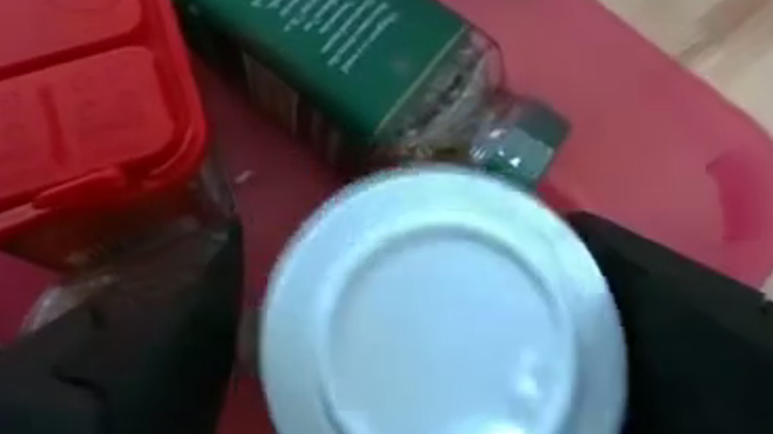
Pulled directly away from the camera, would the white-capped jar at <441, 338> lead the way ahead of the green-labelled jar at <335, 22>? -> No
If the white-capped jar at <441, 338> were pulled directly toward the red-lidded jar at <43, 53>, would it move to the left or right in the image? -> Left
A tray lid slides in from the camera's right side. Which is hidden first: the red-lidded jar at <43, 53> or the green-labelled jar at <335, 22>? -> The green-labelled jar
